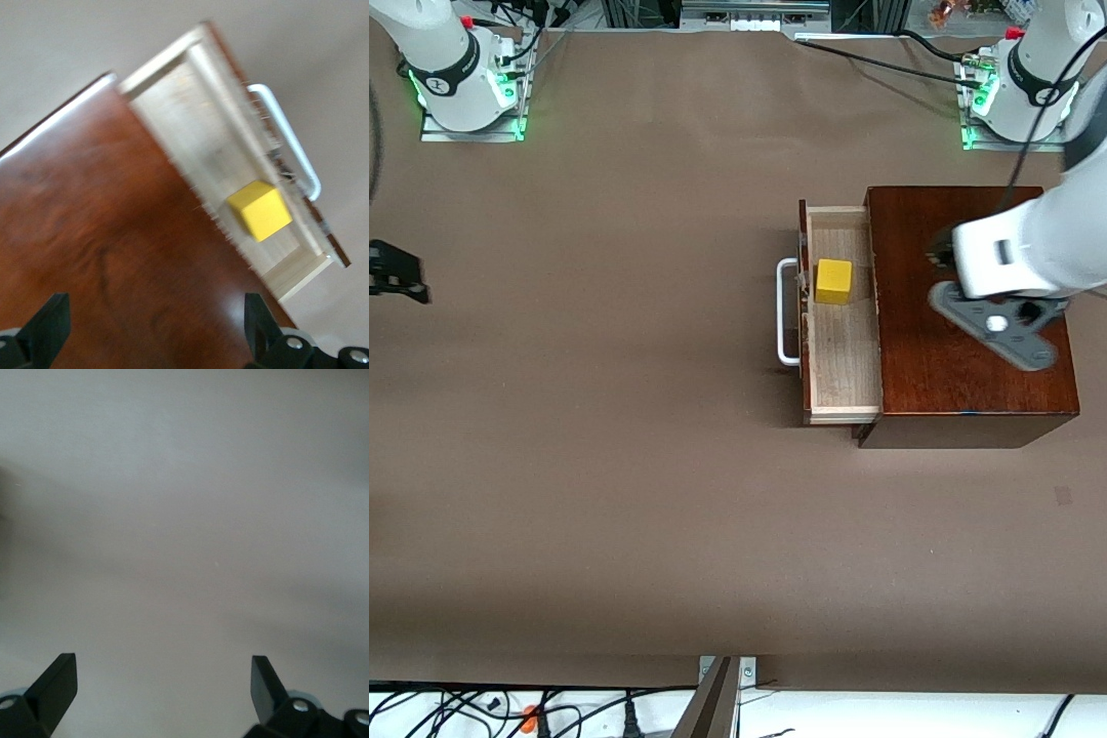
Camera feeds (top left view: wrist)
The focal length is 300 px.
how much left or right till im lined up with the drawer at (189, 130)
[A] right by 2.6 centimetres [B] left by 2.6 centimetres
[A]

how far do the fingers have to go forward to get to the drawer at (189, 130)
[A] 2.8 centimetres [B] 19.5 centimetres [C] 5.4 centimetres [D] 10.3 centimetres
[B]

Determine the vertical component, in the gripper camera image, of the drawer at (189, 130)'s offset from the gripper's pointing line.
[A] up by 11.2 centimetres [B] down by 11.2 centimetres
[A]

